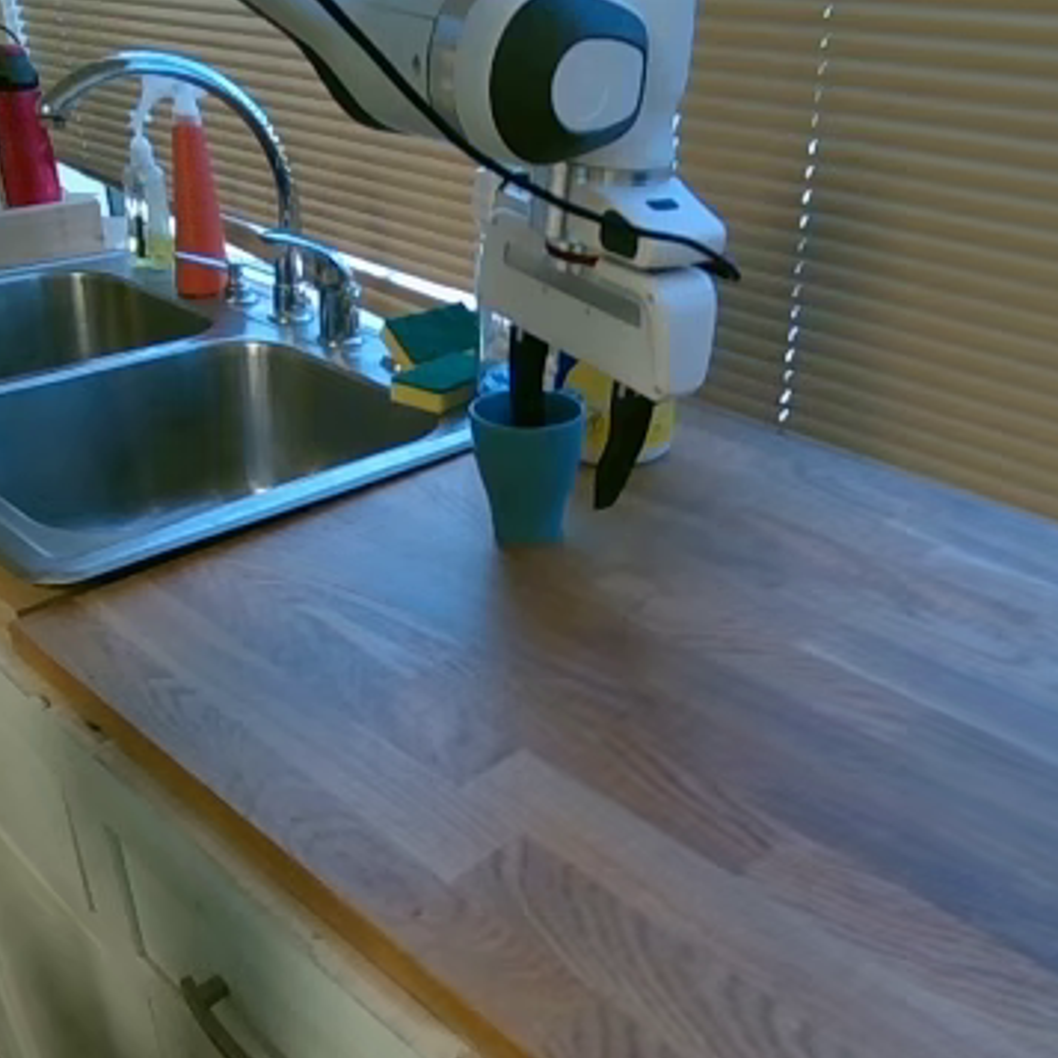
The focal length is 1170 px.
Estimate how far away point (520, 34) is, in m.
0.567
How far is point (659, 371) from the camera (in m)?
0.692
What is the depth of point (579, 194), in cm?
67.8
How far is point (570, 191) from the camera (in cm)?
68.2
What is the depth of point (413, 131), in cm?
65.1
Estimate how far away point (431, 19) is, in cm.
59.3
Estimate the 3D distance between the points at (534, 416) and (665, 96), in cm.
23.9
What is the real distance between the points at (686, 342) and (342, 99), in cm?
23.9
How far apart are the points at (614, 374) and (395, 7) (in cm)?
24.3
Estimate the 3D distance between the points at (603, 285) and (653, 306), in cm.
5.7
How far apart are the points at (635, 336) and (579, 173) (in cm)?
9.8
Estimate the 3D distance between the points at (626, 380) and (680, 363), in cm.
5.1
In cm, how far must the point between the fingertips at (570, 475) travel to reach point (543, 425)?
4.6
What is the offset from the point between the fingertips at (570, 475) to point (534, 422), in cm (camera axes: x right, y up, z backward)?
-2.5, 3.9, -1.0
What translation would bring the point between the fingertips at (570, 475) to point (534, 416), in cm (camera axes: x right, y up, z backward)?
-2.5, 4.3, -0.7
